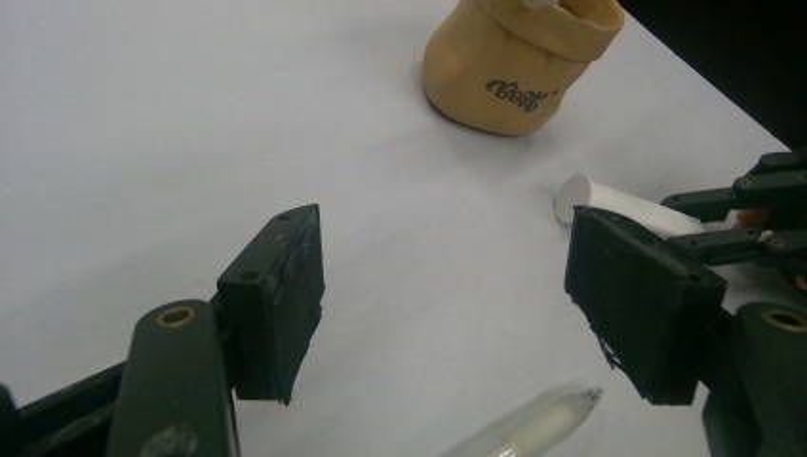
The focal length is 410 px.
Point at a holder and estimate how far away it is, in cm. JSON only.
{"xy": [518, 61], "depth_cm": 20.2}
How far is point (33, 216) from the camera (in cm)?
13.4
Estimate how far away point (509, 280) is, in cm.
19.1
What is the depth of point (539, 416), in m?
0.153
